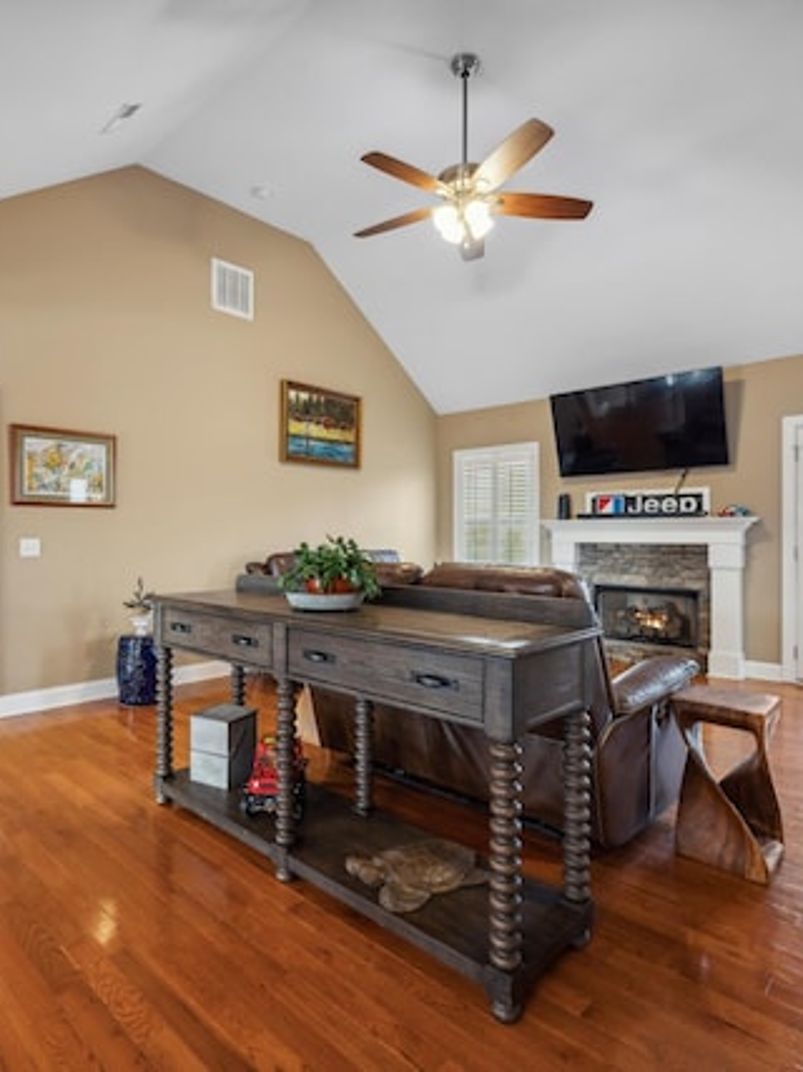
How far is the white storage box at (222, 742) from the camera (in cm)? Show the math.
Endpoints: (226, 703), (226, 792)
Physical size ≈ 37.1 cm
Size in pixels = 792 - 703 = 89 px
Focal length ≈ 660 px
Depth = focal length · physical size / size in pixels = 660 · 37.1 / 89 = 275.1 cm
